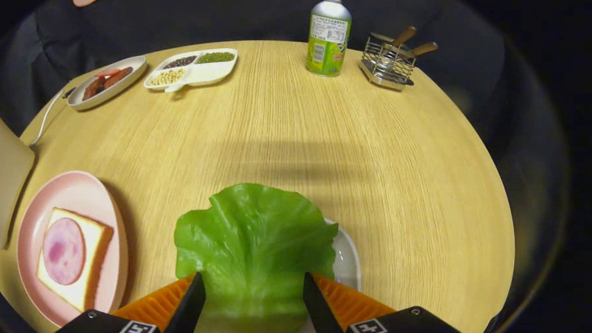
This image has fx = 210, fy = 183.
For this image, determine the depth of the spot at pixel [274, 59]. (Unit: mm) Looks like 355 mm.
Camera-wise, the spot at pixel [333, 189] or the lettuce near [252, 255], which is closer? The lettuce near [252, 255] is the nearer one.
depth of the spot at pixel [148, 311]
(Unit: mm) Roughly 62 mm from the viewpoint.
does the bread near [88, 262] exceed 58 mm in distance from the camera yep
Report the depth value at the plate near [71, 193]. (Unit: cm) About 14.4 cm.
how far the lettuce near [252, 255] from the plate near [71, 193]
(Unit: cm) Close to 23.4 cm.
